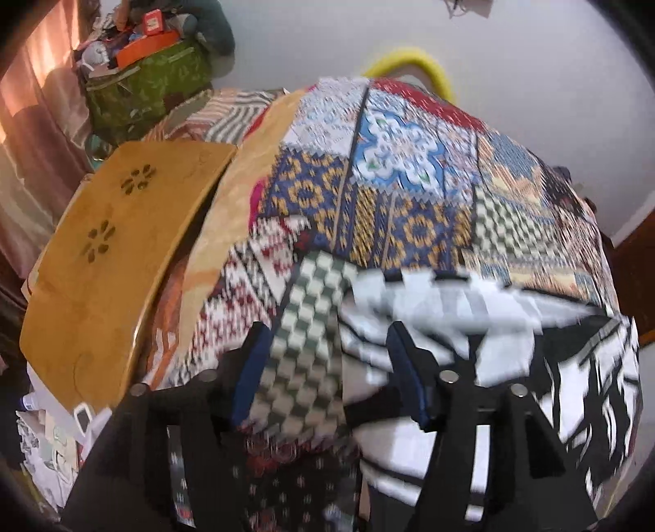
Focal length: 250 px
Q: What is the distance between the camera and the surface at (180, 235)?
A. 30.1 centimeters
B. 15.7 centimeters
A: A. 30.1 centimeters
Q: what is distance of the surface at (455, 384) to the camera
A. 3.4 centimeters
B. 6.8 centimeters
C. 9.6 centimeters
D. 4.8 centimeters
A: B. 6.8 centimeters
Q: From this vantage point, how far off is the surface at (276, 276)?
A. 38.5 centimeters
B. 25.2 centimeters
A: B. 25.2 centimeters
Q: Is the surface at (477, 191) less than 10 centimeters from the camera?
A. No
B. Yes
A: A. No
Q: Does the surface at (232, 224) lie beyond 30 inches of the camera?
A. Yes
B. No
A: B. No
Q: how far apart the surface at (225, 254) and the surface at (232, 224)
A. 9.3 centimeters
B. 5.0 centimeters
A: B. 5.0 centimeters
